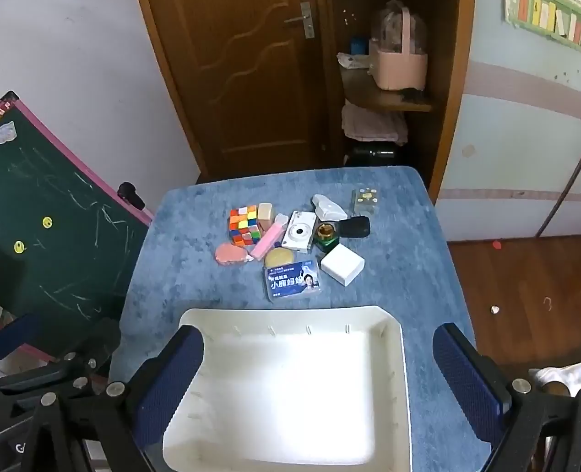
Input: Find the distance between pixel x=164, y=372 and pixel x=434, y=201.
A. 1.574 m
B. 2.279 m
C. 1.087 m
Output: C. 1.087 m
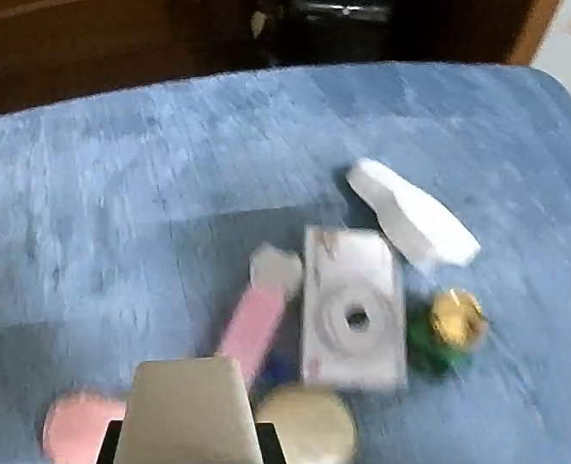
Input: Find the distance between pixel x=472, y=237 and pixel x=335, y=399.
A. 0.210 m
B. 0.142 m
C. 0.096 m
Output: B. 0.142 m
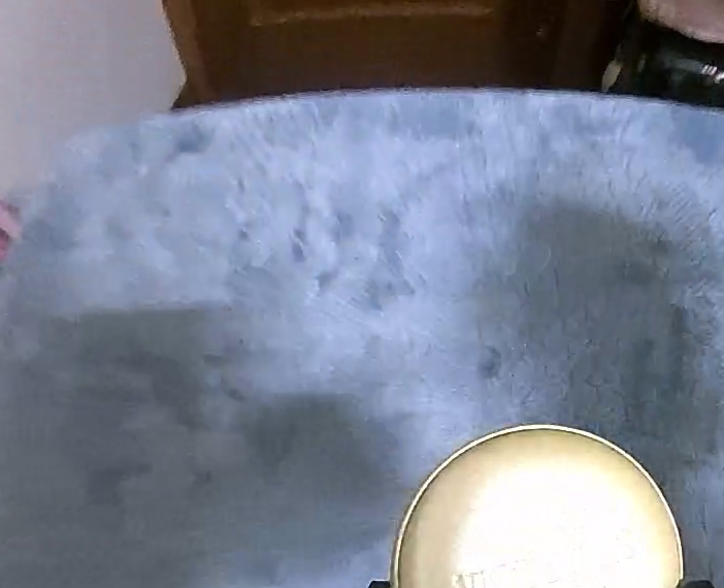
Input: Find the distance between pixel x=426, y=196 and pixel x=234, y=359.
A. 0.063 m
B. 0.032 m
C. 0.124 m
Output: C. 0.124 m
